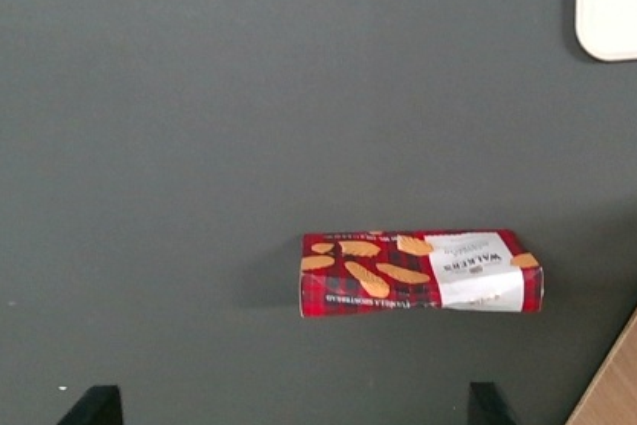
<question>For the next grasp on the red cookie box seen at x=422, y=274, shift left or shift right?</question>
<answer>right</answer>
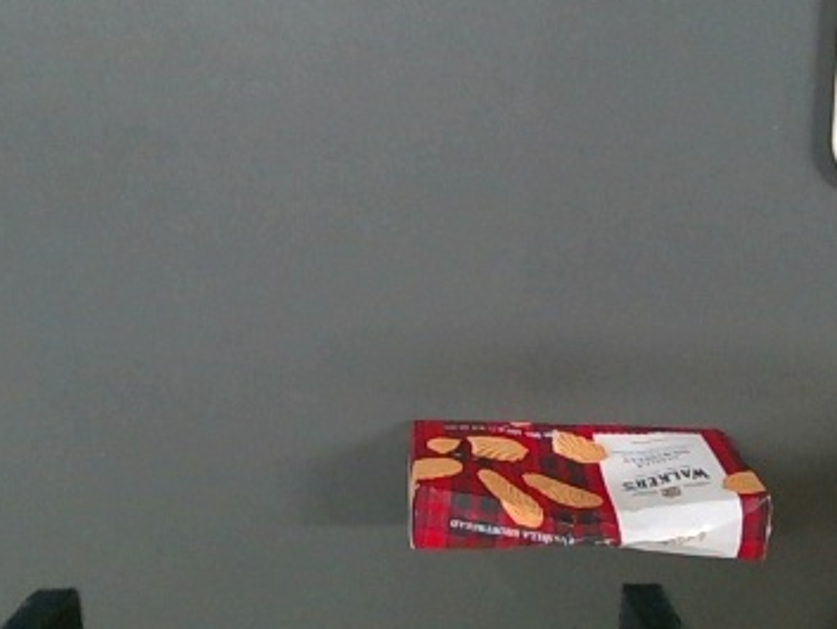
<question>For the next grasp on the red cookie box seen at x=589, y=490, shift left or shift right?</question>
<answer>right</answer>
